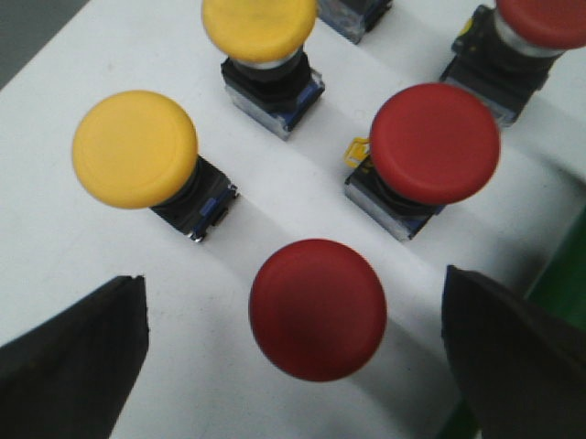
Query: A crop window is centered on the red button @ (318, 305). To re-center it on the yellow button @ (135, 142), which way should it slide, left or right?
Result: left
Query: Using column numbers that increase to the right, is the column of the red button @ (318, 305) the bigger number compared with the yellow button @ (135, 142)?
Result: yes
